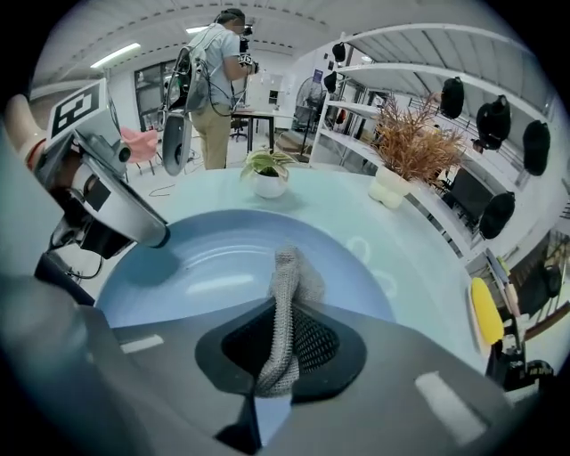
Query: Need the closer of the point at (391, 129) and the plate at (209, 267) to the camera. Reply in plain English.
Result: The point at (391, 129) and the plate at (209, 267) differ in depth, and the closer of them is the plate at (209, 267).
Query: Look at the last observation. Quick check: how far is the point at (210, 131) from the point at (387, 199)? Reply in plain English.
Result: The vector from the point at (210, 131) to the point at (387, 199) has a length of 1.131 m.
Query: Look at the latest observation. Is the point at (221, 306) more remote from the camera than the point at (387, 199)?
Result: No
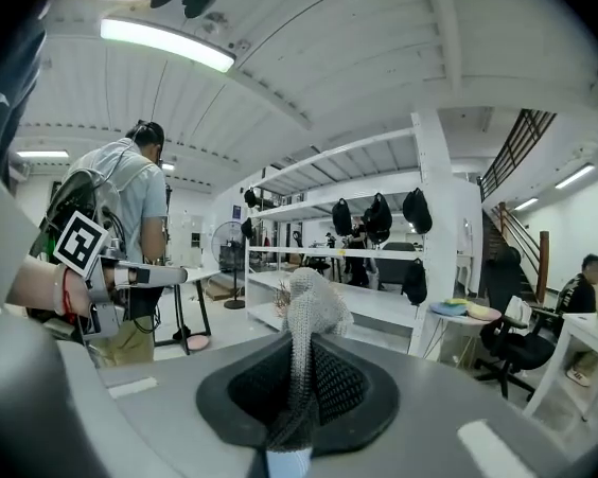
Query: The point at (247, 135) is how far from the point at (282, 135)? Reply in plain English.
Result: The straight-line distance between the point at (282, 135) and the point at (247, 135) is 0.589 m.
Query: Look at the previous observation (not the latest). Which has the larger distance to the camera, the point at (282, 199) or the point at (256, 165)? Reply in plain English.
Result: Between the point at (282, 199) and the point at (256, 165), the more distant from the lens is the point at (282, 199).
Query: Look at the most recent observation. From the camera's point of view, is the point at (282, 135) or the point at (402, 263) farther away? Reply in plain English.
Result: Between the point at (402, 263) and the point at (282, 135), the greater distance from the camera belongs to the point at (282, 135).
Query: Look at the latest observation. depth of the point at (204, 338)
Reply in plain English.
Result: Measured from the camera, the point at (204, 338) is 1.308 m away.
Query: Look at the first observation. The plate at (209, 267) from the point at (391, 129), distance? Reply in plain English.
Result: A string stretched from the plate at (209, 267) to the point at (391, 129) would measure 0.381 m.
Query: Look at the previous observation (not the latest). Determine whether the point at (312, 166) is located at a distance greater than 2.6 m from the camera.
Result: No
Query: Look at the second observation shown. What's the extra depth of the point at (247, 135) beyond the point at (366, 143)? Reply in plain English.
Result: Relative to the camera, the point at (247, 135) is deeper than the point at (366, 143) by 1.317 m.
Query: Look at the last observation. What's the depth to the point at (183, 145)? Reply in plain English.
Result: The distance between the camera and the point at (183, 145) comes out to 2.431 m.
